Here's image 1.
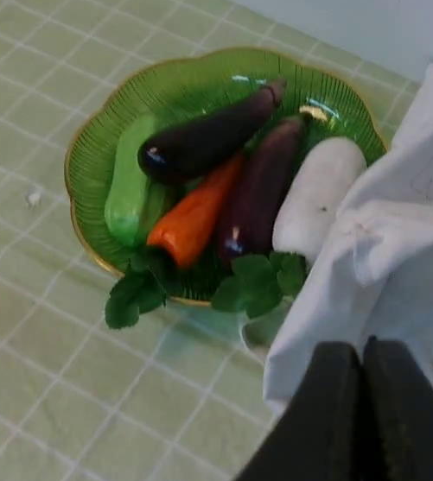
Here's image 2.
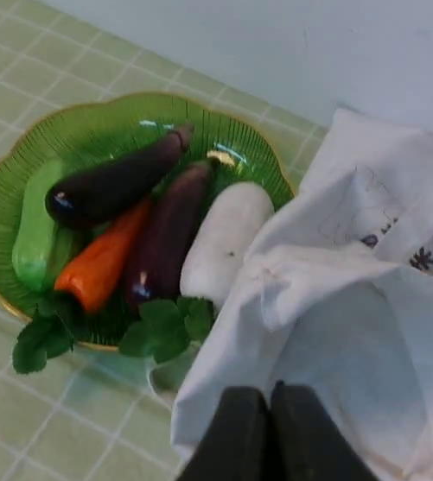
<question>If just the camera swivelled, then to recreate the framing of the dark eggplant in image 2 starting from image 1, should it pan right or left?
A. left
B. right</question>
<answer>B.</answer>
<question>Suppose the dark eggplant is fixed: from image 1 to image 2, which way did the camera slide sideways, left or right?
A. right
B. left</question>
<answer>A.</answer>
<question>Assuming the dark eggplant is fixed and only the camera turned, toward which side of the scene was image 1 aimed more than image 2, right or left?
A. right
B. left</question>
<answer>B.</answer>
